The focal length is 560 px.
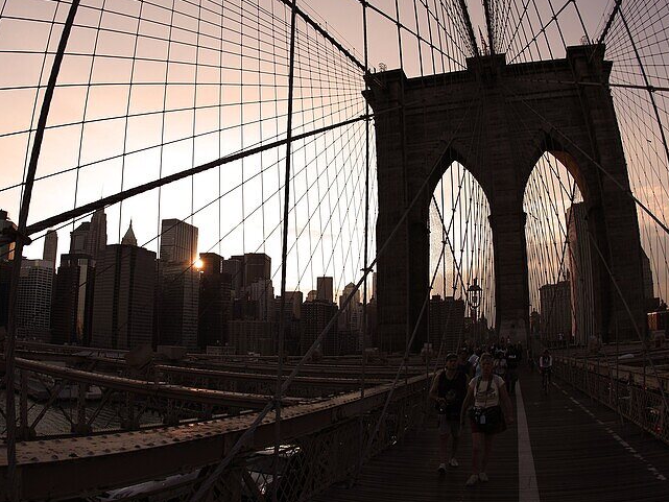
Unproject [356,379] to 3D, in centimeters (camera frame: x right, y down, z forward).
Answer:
(35, 220, 986)

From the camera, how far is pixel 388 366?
1758 centimetres

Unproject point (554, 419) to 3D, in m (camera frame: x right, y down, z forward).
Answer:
(4.24, 3.25, 11.54)

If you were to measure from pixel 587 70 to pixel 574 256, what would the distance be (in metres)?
15.8

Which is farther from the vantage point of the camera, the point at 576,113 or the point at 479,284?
the point at 576,113

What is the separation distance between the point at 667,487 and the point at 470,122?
2605cm

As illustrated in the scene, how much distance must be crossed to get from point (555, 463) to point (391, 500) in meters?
2.97

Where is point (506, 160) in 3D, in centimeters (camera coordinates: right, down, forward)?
(881, -475, 2967)

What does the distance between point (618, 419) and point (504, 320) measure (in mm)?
19540

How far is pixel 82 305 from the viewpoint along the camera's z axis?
21.8 feet

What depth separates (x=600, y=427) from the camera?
10.1 meters

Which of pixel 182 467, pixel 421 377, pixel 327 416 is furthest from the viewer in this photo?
pixel 421 377

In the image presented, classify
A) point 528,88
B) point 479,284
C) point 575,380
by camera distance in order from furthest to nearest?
point 528,88 → point 479,284 → point 575,380

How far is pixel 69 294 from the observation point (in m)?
5.63

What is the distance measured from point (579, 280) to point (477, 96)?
1877 centimetres

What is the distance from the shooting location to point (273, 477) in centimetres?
364

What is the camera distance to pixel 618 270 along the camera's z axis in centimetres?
3089

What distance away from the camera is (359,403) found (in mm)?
5910

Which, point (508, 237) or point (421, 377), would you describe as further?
point (508, 237)

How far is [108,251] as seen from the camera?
20.3 feet

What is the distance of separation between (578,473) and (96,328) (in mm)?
5660

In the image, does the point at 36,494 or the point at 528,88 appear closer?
the point at 36,494

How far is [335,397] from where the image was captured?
6.47 meters
